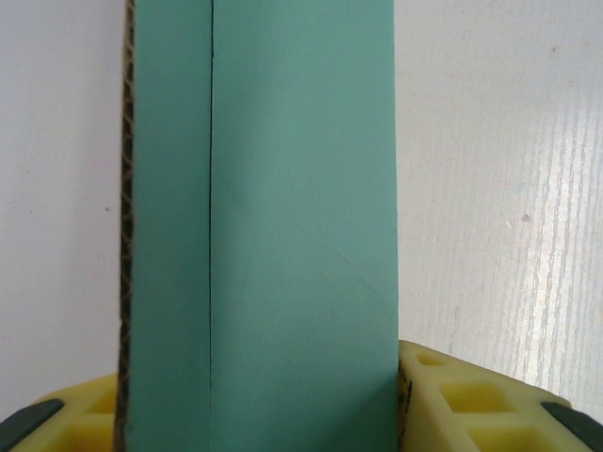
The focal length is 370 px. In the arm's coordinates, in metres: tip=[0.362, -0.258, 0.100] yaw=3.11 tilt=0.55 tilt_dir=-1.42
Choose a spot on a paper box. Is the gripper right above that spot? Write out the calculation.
Paper box: at (283, 235)
Where the gripper would land: (306, 362)
Offset right in the image: about -0.003 m
Offset up in the image: about 0.031 m
Image right, in the arm's axes = (cos(yaw), sin(yaw)) = (cos(3.11), sin(3.11)) = (-1.000, 0.032)
Image up, in the arm's axes = (-sin(yaw), cos(yaw)) = (-0.032, -1.000)
Move = offset right * image right + offset up * image up = -0.003 * (-1.000, 0.032) + 0.031 * (-0.032, -1.000) = (0.002, -0.031) m
New position = tip + move = (0.362, -0.258) + (0.002, -0.031) = (0.364, -0.289) m
Length of the move = sqrt(0.002^2 + (-0.031)^2) = 0.031 m
Lined up (within 0.02 m)? 0.031 >= 0.02, so no
